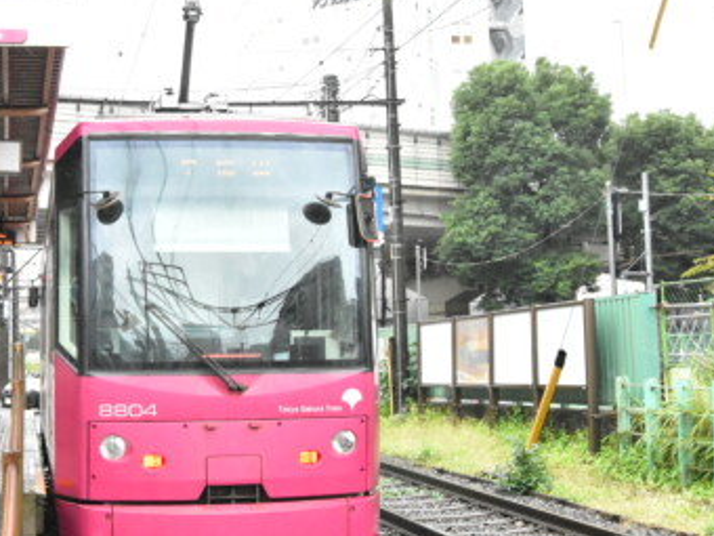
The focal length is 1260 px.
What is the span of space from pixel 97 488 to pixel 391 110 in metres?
18.0

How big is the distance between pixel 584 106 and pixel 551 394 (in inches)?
1586

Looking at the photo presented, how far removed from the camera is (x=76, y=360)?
7.58 meters

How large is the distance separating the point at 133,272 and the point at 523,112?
48.1 metres

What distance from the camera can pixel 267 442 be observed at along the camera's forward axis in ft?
24.8

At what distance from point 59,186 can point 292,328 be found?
193 cm

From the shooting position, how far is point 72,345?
7.74 m

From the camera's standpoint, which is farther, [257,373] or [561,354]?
[561,354]

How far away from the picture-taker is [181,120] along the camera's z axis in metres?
8.02

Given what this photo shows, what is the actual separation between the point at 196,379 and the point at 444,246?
45.7 metres

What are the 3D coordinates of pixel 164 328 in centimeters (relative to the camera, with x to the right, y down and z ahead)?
(-117, 37, 760)

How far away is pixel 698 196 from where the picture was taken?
178 ft

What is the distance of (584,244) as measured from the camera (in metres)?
55.2

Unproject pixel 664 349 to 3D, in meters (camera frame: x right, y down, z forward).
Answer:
(3.65, 0.97, 15.38)

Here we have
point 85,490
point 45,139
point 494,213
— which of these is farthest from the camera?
point 494,213

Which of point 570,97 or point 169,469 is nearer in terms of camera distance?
point 169,469

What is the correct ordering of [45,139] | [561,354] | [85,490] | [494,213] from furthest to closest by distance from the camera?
[494,213] > [561,354] > [45,139] > [85,490]

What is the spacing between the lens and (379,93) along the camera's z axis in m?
69.4

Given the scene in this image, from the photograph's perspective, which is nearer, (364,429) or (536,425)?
(364,429)

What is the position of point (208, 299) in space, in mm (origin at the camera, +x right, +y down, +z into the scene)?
(-905, 193, 7669)

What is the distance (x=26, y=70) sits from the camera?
10.9 m

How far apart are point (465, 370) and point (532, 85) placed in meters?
34.6

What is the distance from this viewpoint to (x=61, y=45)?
9267 millimetres
